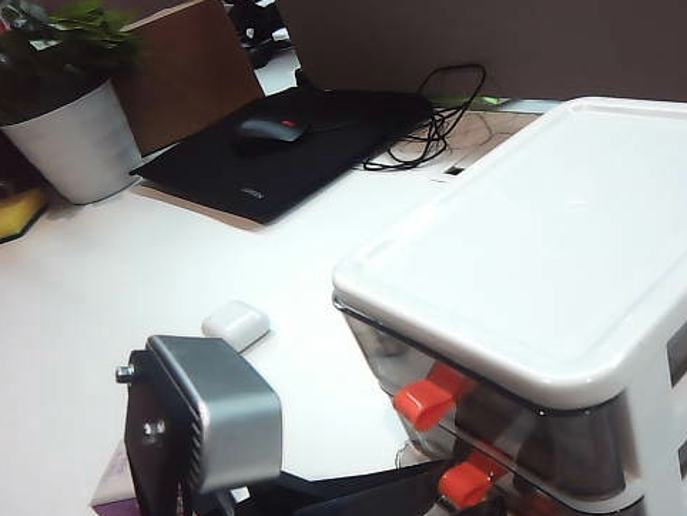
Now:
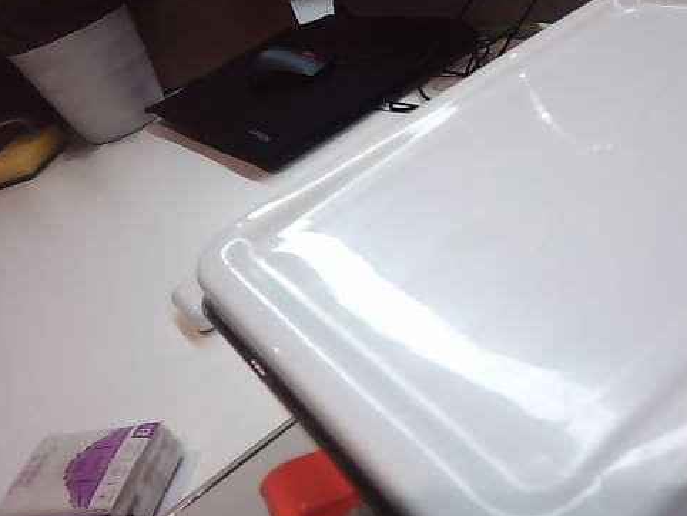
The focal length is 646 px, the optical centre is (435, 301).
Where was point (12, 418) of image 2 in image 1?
[64, 438]
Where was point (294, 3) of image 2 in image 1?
[258, 75]
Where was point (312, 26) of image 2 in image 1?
[280, 97]
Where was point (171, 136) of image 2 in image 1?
[156, 195]
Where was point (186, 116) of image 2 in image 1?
[174, 177]
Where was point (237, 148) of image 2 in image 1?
[230, 205]
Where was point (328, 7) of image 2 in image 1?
[291, 79]
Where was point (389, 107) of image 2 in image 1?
[363, 167]
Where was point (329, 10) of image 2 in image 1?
[292, 82]
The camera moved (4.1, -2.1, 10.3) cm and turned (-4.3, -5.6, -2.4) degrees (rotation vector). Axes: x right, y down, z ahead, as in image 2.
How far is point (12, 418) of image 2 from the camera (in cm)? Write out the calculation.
Same point in image 1: (64, 438)
Lens distortion: small
Corrected for the turn = (64, 438) rotated by (4.3, 5.6, 2.4) degrees = (143, 369)
Shift in x = 143 - 12 = 131 px
Pixels from centre = 143 - 435 = -292 px
Depth = (focal length × move right - pixels from centre × move ahead) / shift = (646 × 4.1 - (-292) × 10.3) / 131 = (2648.6 - (-3007.6)) / 131 = 5656.2 / 131 = 43.2 cm
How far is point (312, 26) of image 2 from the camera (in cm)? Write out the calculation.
Same point in image 1: (280, 97)
Lens distortion: small
Corrected for the turn = (280, 97) rotated by (4.3, 5.6, 2.4) degrees = (352, 41)
Shift in x = 352 - 312 = 40 px
Pixels from centre = 352 - 435 = -83 px
Depth = (focal length × move right - pixels from centre × move ahead) / shift = (646 × 4.1 - (-83) × 10.3) / 40 = (2648.6 - (-854.9)) / 40 = 3503.5 / 40 = 87.6 cm
